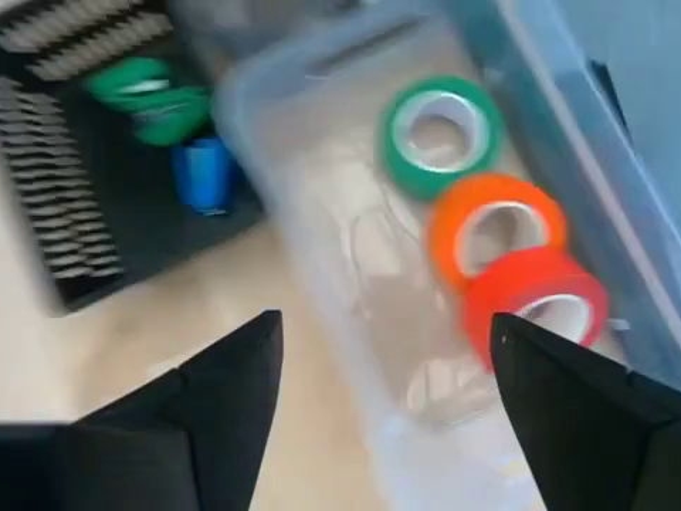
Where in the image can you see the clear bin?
(664, 270)

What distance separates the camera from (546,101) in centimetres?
22.9

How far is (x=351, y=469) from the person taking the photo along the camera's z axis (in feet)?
0.810

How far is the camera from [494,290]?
8.06 inches

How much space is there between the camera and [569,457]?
75 millimetres

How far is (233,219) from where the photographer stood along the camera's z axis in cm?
26.4

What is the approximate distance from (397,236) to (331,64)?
10.8cm

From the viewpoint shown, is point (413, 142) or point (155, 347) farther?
point (155, 347)

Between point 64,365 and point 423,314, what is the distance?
0.207 m

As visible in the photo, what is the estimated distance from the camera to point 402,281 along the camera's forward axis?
254 millimetres

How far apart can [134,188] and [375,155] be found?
14.2 centimetres

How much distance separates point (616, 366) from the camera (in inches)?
2.96

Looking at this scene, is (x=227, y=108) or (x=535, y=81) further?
(x=227, y=108)

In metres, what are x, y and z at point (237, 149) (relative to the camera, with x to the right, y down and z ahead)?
(-0.057, -0.059, 0.257)

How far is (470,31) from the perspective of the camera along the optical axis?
0.257m

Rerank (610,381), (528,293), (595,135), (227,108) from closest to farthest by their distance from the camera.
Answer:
(610,381)
(528,293)
(595,135)
(227,108)

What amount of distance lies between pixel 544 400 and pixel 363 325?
0.569 ft

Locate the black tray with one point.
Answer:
(39, 169)

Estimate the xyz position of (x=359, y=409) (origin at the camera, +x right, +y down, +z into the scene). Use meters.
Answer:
(0.010, 0.083, 0.250)
